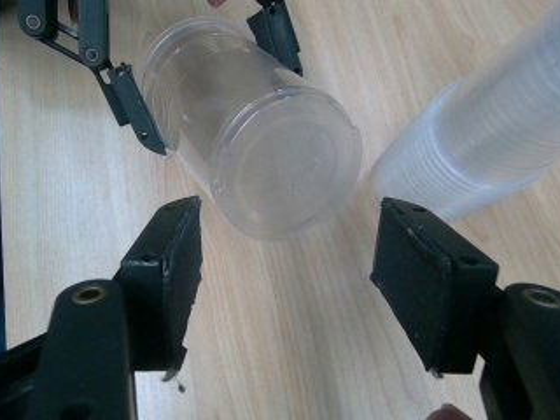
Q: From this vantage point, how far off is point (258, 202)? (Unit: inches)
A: Close to 4.5 in.
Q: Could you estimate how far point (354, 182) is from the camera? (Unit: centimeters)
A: Its depth is about 12.8 cm.
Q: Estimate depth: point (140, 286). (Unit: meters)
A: 0.070 m.
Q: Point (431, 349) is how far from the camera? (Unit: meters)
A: 0.080 m or so.
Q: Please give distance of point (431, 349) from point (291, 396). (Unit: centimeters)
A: I get 19.8 cm.
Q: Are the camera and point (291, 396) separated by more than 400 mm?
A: No
